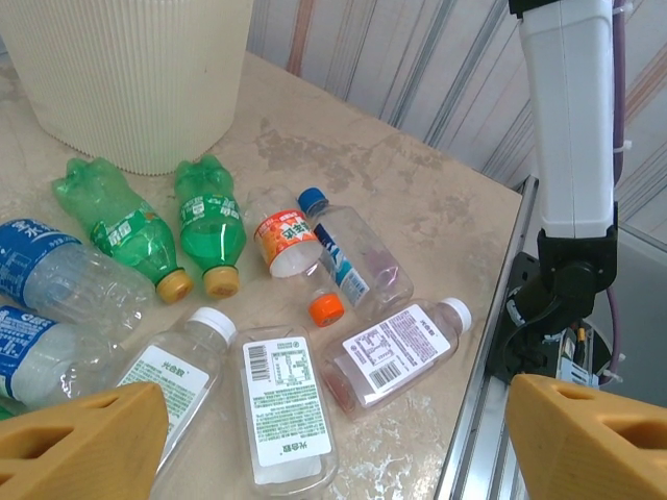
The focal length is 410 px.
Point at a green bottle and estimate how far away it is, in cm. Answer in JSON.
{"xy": [121, 224], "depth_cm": 35.3}
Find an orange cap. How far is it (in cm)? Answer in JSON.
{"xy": [325, 309], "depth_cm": 36.4}
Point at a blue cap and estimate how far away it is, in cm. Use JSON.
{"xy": [311, 197], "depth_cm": 45.8}
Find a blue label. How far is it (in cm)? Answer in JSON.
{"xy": [28, 240], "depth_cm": 31.1}
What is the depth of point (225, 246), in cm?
37.7
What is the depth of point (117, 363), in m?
0.29
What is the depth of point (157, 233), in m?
0.36
